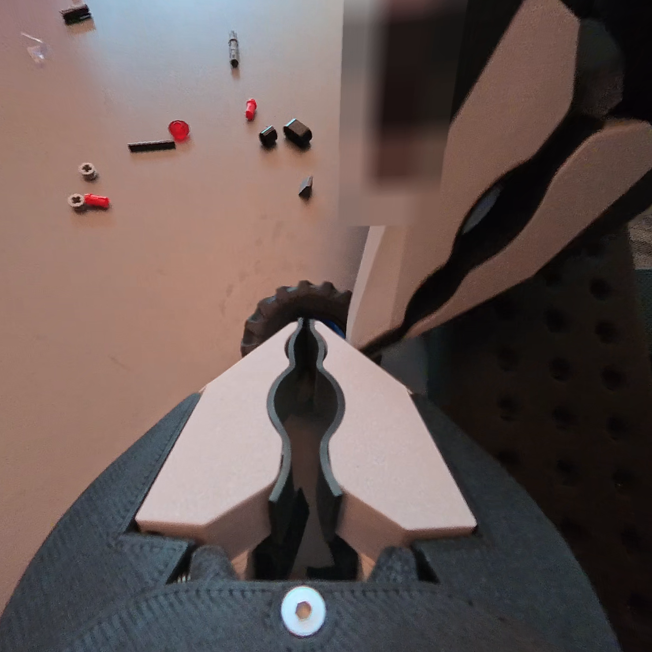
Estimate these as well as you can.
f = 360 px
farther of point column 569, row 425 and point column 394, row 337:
Point column 569, row 425
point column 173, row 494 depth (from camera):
6.4 centimeters
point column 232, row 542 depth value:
6.2 centimeters
